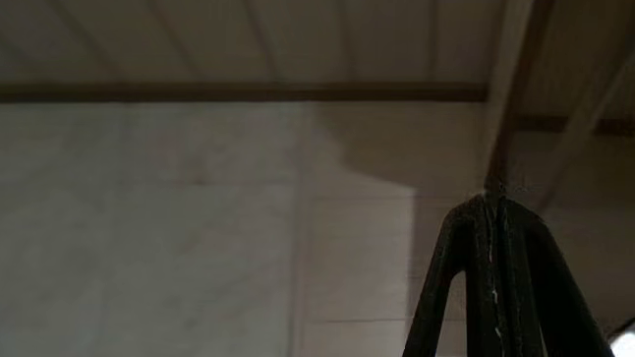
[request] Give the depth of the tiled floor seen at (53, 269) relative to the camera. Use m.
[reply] 1.172 m
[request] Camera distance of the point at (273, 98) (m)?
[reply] 1.213 m
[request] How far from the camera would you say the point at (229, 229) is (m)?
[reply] 1.141 m
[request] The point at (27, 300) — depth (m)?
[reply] 1.159 m
